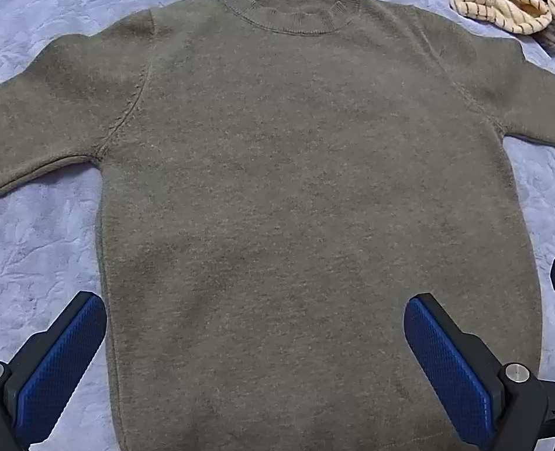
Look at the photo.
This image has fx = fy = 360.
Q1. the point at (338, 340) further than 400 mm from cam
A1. no

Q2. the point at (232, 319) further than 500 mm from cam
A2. no

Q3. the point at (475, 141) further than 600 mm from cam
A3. no

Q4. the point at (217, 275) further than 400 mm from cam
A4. no

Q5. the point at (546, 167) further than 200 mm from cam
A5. yes

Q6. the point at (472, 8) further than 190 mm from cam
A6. yes

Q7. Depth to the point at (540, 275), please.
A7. 307 mm

